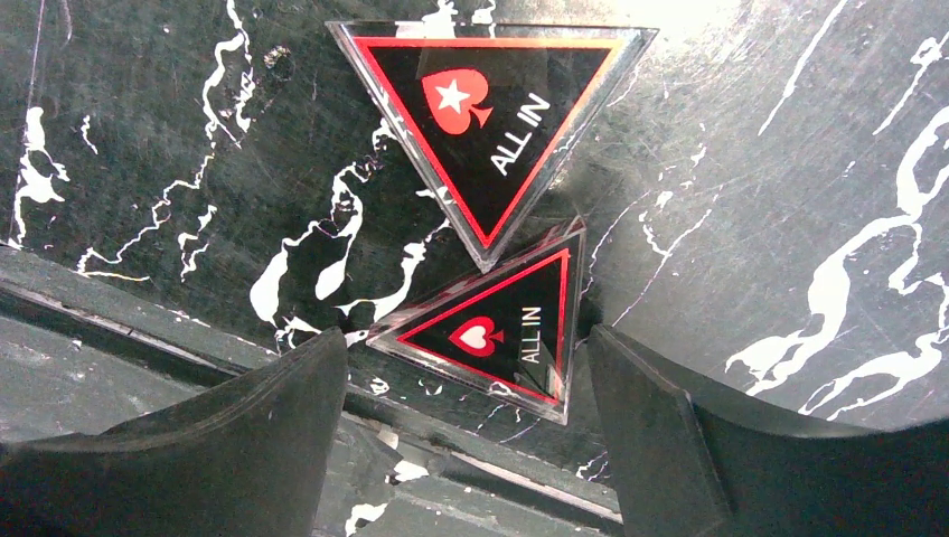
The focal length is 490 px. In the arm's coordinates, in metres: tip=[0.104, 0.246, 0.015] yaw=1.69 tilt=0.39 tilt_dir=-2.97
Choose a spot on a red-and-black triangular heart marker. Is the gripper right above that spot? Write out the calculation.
Red-and-black triangular heart marker: at (489, 335)
Where the gripper would land: (469, 335)
Error right in the image ≈ 0.006 m
Error up in the image ≈ 0.002 m
Image right, in the arm's axes = (cos(yaw), sin(yaw)) = (cos(1.69), sin(1.69)) = (-0.119, 0.993)
Image up, in the arm's axes = (-sin(yaw), cos(yaw)) = (-0.993, -0.119)
Move = error right × image right + error up × image up = 0.006 × (-0.119, 0.993) + 0.002 × (-0.993, -0.119) = (-0.003, 0.006) m
Target = tip + move = (0.104, 0.246) + (-0.003, 0.006) = (0.101, 0.252) m
Length of the move = √((-0.003)² + 0.006²) = 0.007 m
Lined up (within 0.02 m)? 0.007 < 0.02, so yes
